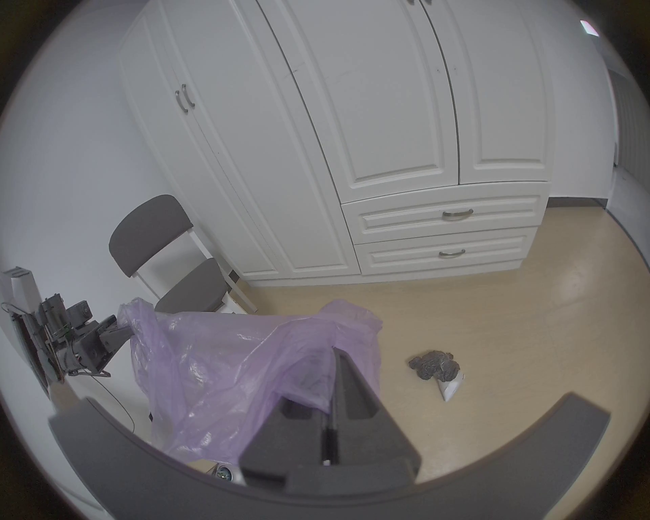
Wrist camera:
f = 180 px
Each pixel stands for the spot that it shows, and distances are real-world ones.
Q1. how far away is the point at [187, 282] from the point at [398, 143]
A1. 90.4 centimetres

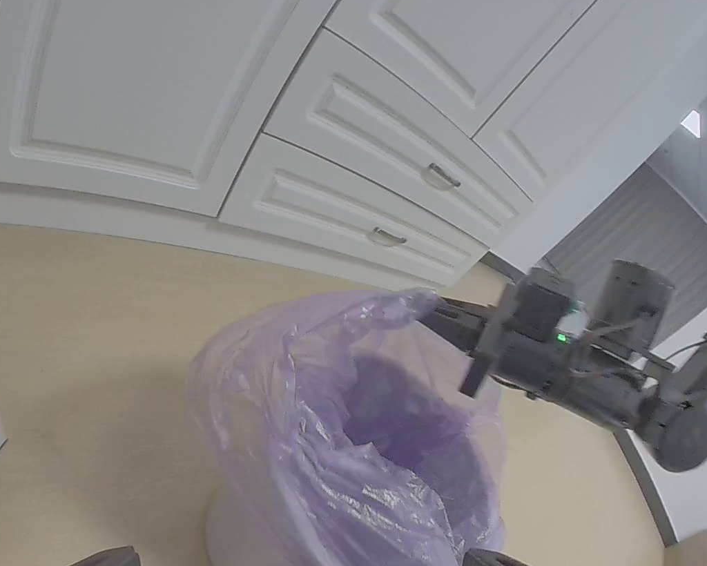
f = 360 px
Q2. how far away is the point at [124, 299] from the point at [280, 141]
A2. 35.6 centimetres

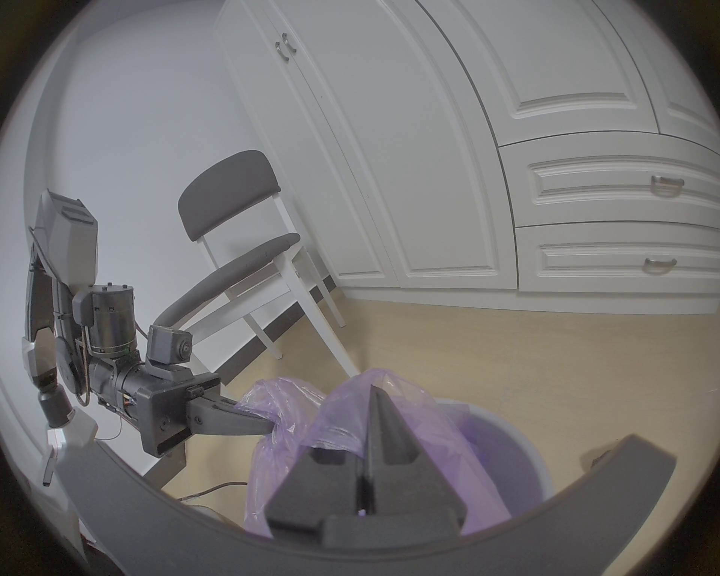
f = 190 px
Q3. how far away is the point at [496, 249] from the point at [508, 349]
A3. 25.5 centimetres

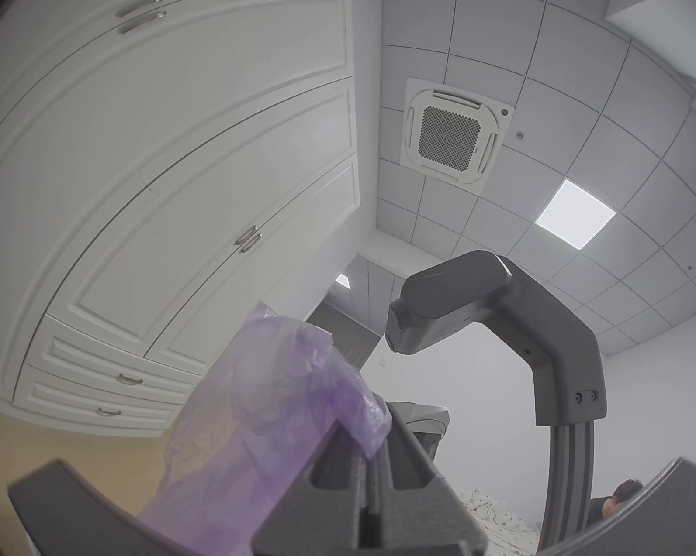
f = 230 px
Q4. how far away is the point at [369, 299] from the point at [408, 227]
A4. 285.2 centimetres

